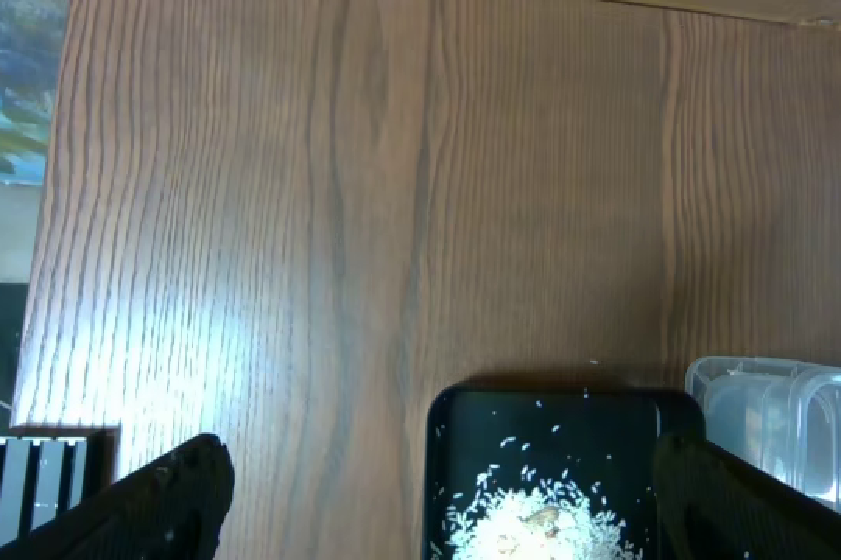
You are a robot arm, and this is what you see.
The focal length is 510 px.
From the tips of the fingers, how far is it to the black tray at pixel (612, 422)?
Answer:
312 mm.
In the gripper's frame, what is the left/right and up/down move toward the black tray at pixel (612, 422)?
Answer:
129 mm to the right, 184 mm down.
